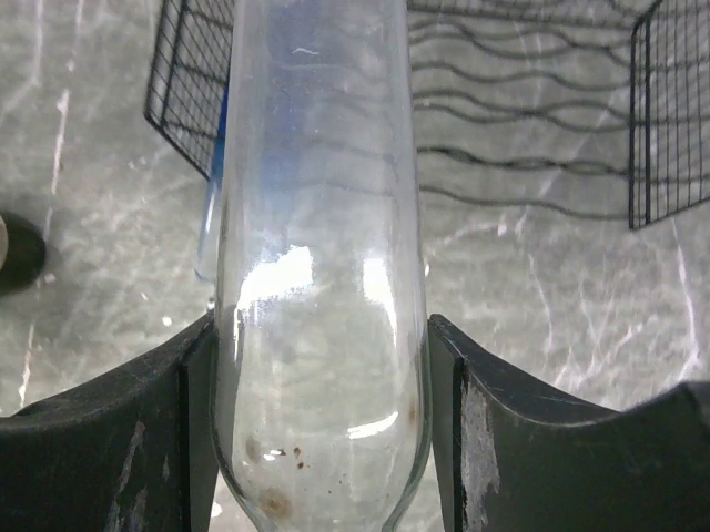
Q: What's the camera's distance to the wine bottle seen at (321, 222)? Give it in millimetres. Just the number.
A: 125
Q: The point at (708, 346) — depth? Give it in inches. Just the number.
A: 16.1
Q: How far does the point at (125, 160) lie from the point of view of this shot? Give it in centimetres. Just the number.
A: 43.2
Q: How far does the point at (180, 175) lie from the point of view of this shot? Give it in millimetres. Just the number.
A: 430
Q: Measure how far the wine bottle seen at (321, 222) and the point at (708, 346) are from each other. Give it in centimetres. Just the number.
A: 42.7
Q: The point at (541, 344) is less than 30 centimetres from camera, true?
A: Nope.
